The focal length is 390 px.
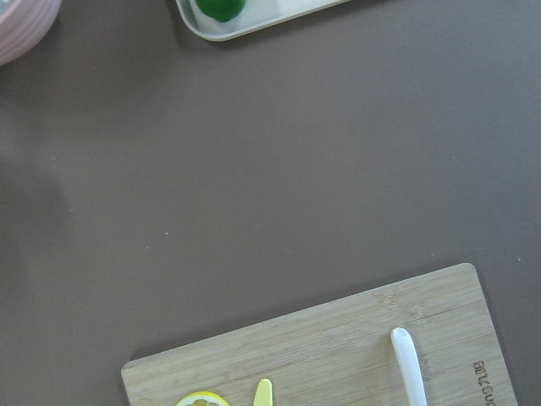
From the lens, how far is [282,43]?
0.378m

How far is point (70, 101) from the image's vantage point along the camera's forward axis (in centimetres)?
37.1

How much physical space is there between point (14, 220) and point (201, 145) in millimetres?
185

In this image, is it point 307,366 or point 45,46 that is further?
point 45,46

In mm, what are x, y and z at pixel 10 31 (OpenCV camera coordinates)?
(-198, -132, 297)

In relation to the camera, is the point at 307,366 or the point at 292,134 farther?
the point at 292,134

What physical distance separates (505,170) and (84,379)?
43.5 cm

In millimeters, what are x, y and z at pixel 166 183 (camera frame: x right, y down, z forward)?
(-98, -21, 367)

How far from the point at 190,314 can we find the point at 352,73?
273 mm

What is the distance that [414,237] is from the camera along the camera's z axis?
0.368 m

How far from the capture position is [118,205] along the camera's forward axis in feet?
1.198

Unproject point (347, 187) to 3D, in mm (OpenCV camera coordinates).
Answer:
(72, -17, 370)

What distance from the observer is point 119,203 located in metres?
0.365

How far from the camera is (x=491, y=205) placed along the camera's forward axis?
1.214 feet

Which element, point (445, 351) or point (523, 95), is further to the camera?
point (523, 95)

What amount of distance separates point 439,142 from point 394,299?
0.155m

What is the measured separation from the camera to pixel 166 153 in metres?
0.369

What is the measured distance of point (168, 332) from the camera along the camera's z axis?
14.07 inches

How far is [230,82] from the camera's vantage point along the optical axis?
14.77 inches

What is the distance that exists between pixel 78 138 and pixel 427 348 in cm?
37.2

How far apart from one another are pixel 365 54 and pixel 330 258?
198 mm
